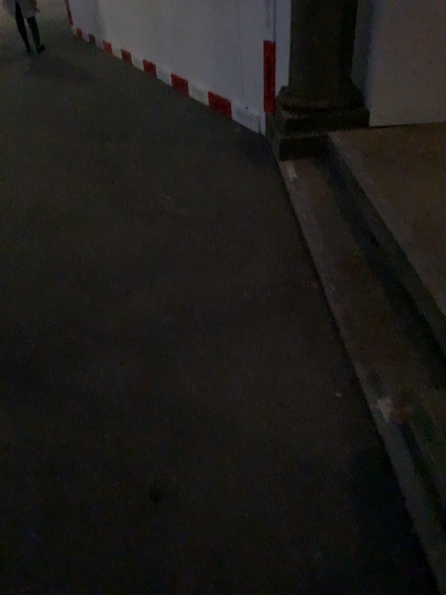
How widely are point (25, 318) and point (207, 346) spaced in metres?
0.90

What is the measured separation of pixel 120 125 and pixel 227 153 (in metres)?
1.35

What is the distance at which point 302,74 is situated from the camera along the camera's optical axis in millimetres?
3230

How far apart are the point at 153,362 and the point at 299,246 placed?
1.05m

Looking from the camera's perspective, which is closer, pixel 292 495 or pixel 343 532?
pixel 343 532

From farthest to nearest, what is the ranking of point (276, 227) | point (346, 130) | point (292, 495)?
point (346, 130)
point (276, 227)
point (292, 495)

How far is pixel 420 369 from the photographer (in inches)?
71.0

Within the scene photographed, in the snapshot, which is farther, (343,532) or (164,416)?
(164,416)

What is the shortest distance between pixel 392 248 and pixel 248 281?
69cm

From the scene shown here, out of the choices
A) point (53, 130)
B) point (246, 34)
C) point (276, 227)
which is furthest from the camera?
point (53, 130)

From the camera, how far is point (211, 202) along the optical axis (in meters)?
3.12

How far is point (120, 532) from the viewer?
1440 mm

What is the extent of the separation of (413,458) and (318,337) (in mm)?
731

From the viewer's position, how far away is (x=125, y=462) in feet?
5.33

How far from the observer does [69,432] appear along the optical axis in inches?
68.8

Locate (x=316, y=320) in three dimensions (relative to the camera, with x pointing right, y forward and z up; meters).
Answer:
(0.40, 2.12, -0.13)

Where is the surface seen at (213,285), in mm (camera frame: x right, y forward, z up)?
(-40, 2395, 25)

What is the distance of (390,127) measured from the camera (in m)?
3.33

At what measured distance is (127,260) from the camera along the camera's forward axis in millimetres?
2645

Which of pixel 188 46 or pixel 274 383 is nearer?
pixel 274 383

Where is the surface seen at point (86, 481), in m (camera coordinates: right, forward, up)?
(-0.44, 1.59, -0.61)

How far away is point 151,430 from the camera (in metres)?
1.73

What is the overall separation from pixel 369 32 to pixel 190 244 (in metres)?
1.77
